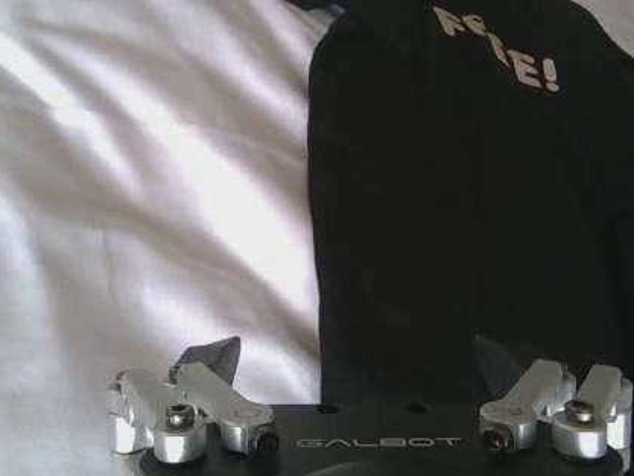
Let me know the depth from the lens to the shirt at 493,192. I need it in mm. 410 mm
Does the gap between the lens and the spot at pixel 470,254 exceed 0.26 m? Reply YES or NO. YES
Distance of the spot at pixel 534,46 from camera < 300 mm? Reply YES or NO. NO
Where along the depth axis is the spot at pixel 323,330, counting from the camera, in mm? 275 mm
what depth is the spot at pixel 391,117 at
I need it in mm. 405 mm
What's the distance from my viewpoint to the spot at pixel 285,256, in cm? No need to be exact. 30 cm
